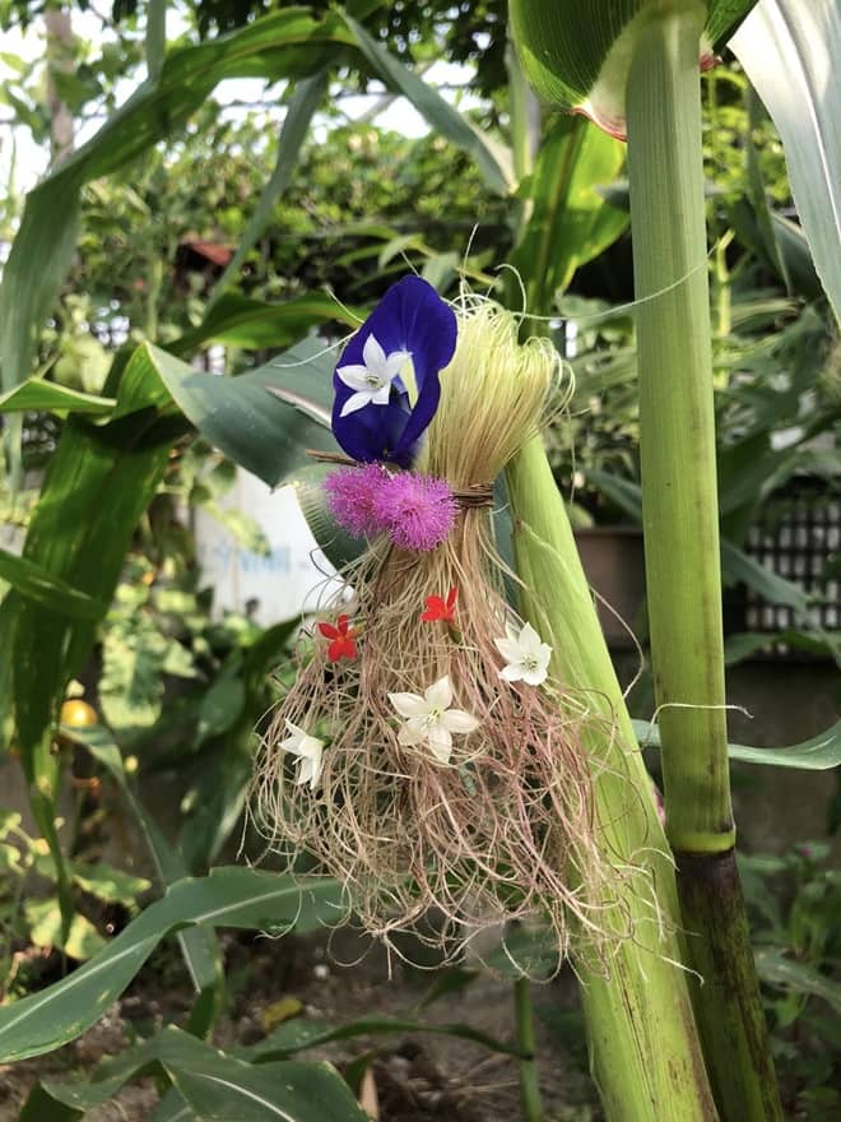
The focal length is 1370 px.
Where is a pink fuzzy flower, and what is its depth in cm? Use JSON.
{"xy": [416, 510], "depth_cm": 31.3}
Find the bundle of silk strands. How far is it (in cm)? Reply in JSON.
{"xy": [446, 704], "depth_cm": 31.0}
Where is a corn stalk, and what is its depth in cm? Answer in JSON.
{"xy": [687, 553], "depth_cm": 31.6}
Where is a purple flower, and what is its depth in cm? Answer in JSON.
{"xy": [381, 380], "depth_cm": 31.3}
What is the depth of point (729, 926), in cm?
33.2
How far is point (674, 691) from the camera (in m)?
0.321
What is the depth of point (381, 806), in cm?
34.6
